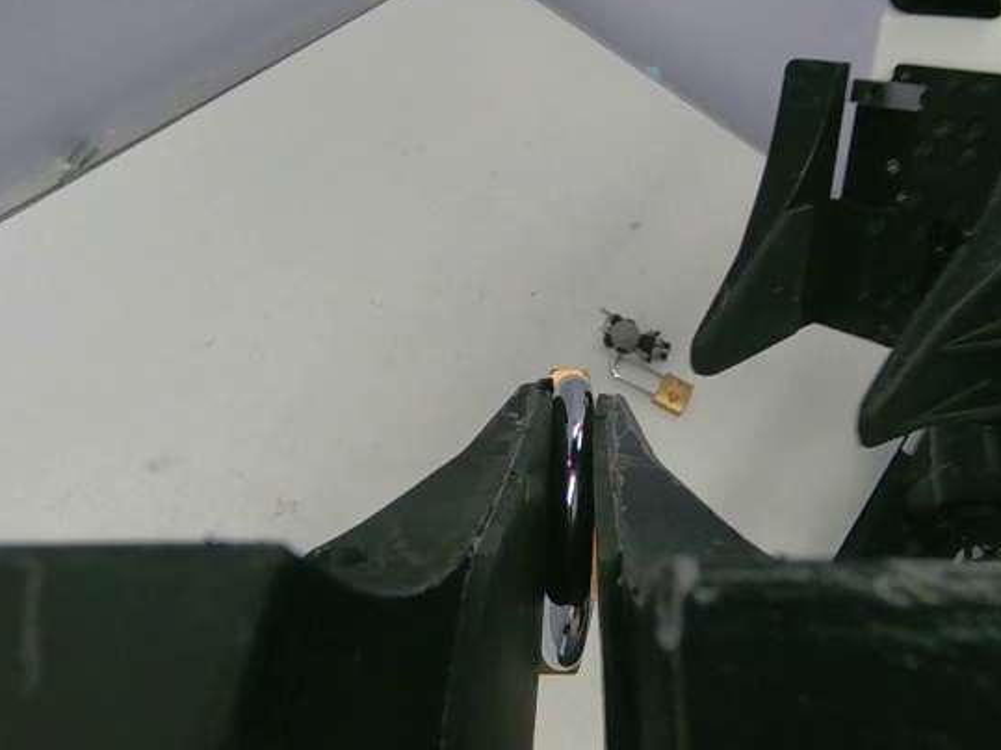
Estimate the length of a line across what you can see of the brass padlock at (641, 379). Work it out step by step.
True span ≈ 7.5 cm
Endpoints: (609, 363), (687, 402)
Span in pixels = sqrt((687 - 609)^2 + (402 - 363)^2) = 87 px
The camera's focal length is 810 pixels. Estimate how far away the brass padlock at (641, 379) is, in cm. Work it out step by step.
Distance from the camera = focal length * true span / span in pixels = 810 * 7.5 / 87 = 69.8 cm
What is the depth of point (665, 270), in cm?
76.3
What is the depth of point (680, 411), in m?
0.68
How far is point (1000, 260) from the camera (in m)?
0.23
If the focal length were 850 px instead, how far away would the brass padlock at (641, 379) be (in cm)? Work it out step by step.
Distance from the camera = focal length * true span / span in pixels = 850 * 7.5 / 87 = 73.3 cm
